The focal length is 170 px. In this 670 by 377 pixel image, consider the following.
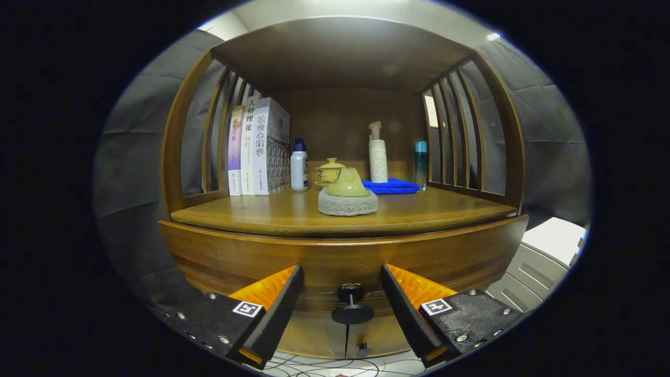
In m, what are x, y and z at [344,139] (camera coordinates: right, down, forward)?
(0.016, -0.188, 0.479)

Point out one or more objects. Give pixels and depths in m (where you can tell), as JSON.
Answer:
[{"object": "small dark round drawer knob", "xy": [352, 303]}, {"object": "white pump bottle", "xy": [377, 154], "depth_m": 0.405}, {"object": "round grey felt coaster", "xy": [347, 203], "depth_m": 0.186}, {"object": "slim teal bottle", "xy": [421, 163], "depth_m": 0.401}, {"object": "upturned olive-green ceramic cup", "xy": [348, 183], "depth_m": 0.204}, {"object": "blue cap", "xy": [299, 145], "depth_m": 0.369}]

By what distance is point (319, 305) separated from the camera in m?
0.144

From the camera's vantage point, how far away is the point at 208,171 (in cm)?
25.8

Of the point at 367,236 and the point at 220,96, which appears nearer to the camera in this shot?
the point at 367,236

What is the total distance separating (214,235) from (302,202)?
0.147 metres

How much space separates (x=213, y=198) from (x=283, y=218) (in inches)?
8.43

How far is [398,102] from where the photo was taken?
44.9 centimetres

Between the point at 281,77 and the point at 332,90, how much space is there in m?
0.171

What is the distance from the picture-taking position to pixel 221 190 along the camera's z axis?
300mm

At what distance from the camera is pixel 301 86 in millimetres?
421

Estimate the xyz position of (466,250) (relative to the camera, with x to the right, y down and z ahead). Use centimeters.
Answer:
(13.9, 6.8, 13.9)

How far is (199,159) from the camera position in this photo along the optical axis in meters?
0.245

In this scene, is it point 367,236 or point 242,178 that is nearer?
point 367,236

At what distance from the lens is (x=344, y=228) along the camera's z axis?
0.153 metres

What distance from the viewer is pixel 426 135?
44.8 centimetres

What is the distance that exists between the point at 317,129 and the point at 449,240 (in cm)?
46.8

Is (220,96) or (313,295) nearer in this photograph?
(313,295)
